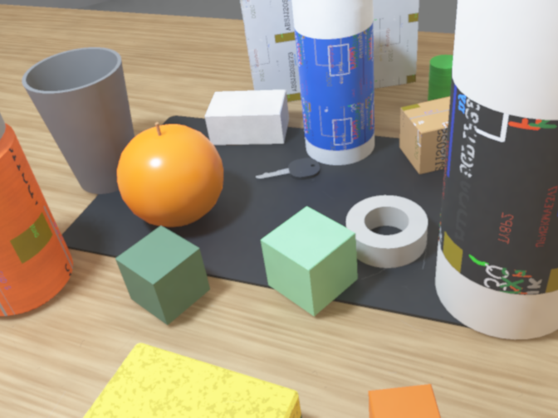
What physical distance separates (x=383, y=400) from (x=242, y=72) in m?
0.465

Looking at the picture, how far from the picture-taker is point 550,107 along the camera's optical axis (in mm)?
264

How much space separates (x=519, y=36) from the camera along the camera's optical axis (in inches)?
9.89

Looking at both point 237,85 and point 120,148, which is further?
point 237,85

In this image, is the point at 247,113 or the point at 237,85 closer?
the point at 247,113

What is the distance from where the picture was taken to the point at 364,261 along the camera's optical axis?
0.427 meters

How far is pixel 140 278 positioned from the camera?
0.387 m

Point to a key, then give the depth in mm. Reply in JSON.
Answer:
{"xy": [296, 170], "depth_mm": 518}

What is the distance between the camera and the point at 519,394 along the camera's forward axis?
0.339 meters

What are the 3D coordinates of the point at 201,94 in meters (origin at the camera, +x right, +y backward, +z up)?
(-0.085, -0.655, 0.124)

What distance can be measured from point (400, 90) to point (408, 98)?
1.7 centimetres

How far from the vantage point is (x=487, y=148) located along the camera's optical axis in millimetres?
293

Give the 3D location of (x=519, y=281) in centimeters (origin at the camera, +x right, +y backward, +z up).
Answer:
(13.4, -33.3, -4.0)

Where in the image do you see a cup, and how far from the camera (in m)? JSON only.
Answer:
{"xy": [85, 112], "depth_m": 0.467}

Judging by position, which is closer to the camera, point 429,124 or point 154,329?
point 154,329

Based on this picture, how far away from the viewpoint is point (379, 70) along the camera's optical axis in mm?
611

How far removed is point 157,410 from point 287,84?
376 mm

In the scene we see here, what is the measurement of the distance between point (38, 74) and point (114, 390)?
287 mm

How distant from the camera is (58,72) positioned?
20.16 inches
